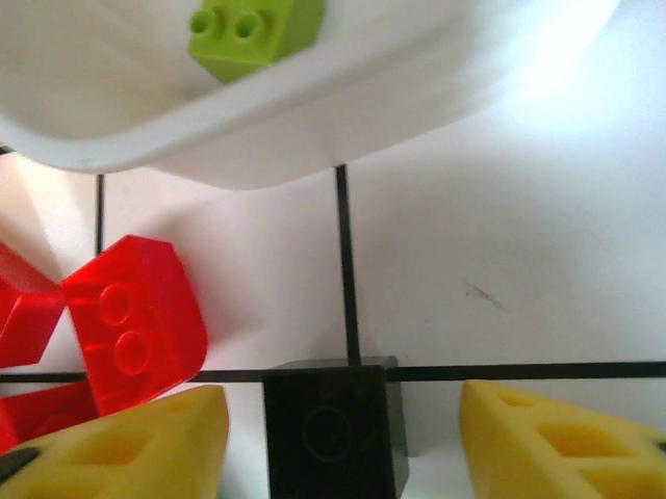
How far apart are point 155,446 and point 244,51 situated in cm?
10.4

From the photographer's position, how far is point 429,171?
11.9 centimetres

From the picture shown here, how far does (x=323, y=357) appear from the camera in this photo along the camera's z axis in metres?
0.123

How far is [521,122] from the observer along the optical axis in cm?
11.2

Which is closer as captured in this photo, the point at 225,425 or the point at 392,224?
the point at 225,425

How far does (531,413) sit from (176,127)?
3.13 inches

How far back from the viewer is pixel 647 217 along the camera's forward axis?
0.327 ft

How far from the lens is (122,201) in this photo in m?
0.157

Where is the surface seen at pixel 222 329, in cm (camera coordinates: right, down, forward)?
(-3.6, 2.5, 13.6)

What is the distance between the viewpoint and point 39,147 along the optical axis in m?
0.079

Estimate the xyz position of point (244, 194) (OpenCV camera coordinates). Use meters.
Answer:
(-0.030, -0.020, 0.139)

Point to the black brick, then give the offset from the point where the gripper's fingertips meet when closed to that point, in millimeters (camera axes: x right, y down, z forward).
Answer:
(331, 426), offset (-2, 5, -1)

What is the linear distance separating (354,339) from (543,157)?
0.237 feet

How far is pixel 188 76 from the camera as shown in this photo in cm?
14.7

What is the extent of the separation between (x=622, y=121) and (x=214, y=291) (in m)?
0.128

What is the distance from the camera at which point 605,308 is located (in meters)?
0.101

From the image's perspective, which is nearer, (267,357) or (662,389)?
(662,389)

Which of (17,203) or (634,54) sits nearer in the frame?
(634,54)

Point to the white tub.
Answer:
(416,84)
